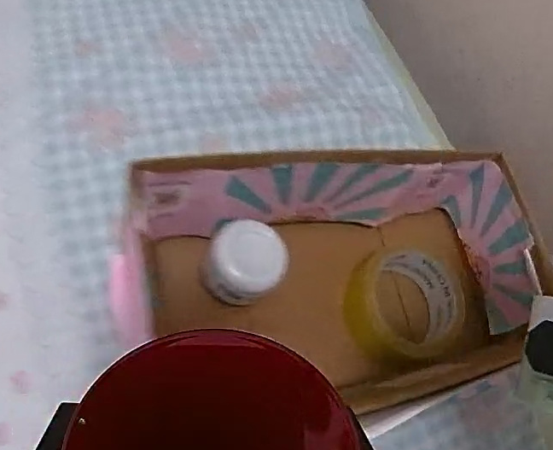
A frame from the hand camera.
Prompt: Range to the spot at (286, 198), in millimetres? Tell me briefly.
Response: The estimated depth of the spot at (286, 198) from the camera is 381 millimetres.

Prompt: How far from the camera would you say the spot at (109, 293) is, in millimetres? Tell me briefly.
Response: The spot at (109, 293) has a depth from the camera of 359 millimetres.

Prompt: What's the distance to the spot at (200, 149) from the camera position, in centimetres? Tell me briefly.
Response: The range from the camera to the spot at (200, 149) is 43.4 centimetres.

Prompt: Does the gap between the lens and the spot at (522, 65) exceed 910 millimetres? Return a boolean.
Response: false

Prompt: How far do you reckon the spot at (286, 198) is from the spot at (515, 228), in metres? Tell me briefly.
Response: Measured in 3D, the distance from the spot at (286, 198) to the spot at (515, 228) is 0.194 metres.

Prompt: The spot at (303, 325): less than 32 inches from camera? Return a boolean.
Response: true

